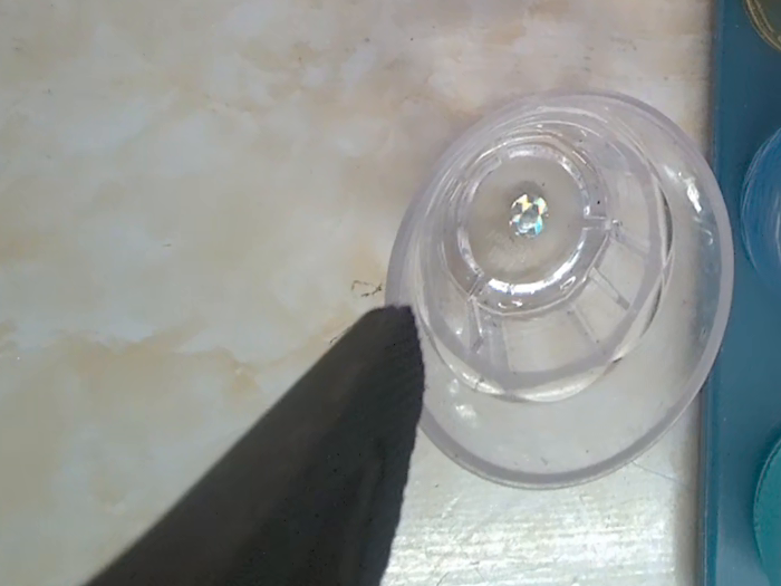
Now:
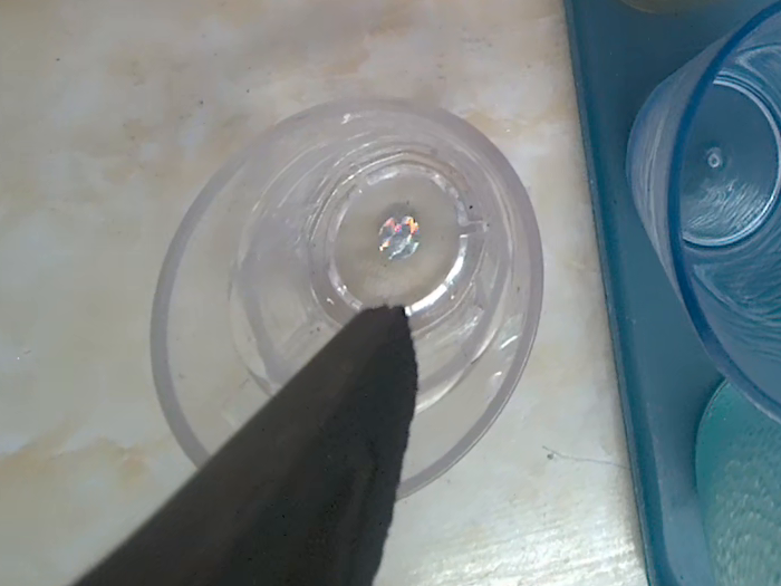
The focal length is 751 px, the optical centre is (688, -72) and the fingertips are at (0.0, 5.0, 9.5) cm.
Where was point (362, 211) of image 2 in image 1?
[495, 182]
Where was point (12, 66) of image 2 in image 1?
out of view
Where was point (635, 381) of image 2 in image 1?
[716, 407]
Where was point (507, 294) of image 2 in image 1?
[652, 299]
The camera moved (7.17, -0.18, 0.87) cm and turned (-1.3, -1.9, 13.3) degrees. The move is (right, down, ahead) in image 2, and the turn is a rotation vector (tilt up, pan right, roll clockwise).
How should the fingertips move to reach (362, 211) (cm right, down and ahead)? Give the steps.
Same point in image 1: (495, 182)
Lens distortion: small
Corrected for the turn = (495, 182) rotated by (1.3, 1.9, -13.3) degrees = (583, 196)
Parallax in x = 583 - 362 = 221 px
Pixels from centre = 583 - 688 = -105 px
Depth = (focal length · move right - pixels from centre · move ahead) / parallax = (751 · 7.17 - (-105) · 0.87) / 221 = (5384.67 - (-91.35)) / 221 = 5476.02 / 221 = 24.8 cm
Right of the camera ≈ -10.8 cm
Down from the camera ≈ 8.8 cm
Offset = (right, down, depth) - fingertips = (-10.8, 8.8, 24.8) - (0.0, 5.0, 9.5) = (-10.8, 3.8, 15.3) cm
Between the fingers? no
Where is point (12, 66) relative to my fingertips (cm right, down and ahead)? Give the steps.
Same point in image 1: out of view, so can't triangulate
Estimated depth ≈ 23.6 cm
Right of the camera ≈ -21.3 cm
Down from the camera ≈ 4.1 cm
Offset = (right, down, depth) - fingertips = (-21.3, 4.1, 23.6) - (0.0, 5.0, 9.5) = (-21.3, -0.9, 14.1) cm
Between the fingers? no
